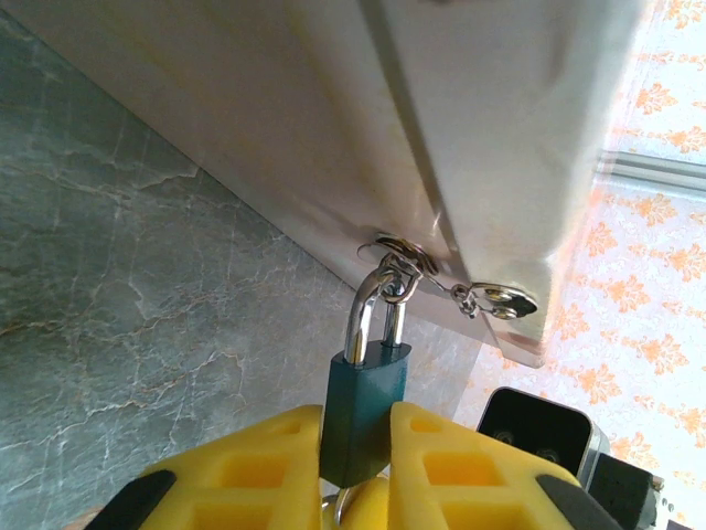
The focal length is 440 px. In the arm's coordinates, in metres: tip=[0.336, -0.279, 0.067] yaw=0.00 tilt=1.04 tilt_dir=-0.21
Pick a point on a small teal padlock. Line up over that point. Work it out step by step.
Small teal padlock: pixel (363, 409)
Where the gripper would land: (177, 333)
Offset right in the picture ≈ -0.002 m
Offset up in the picture ≈ 0.012 m, after correcting for the viewing angle (in raw pixels, the point is below the landing spot)
Picture right, in the arm's axes = (cos(yaw), sin(yaw)) = (cos(0.00), sin(0.00)) = (1.000, 0.000)
Picture up, in the arm's axes = (-sin(yaw), cos(yaw)) = (0.000, 1.000)
Move = offset right * picture right + offset up * picture up = -0.002 * (1.000, 0.000) + 0.012 * (0.000, 1.000) = (-0.002, 0.012) m
Goal = tip + move = (0.336, -0.279) + (-0.002, 0.012) = (0.334, -0.267) m
Distance to move = sqrt((-0.002)^2 + 0.012^2) = 0.012 m
Lined up before the move (within 0.02 m)? 0.012 < 0.02, so yes
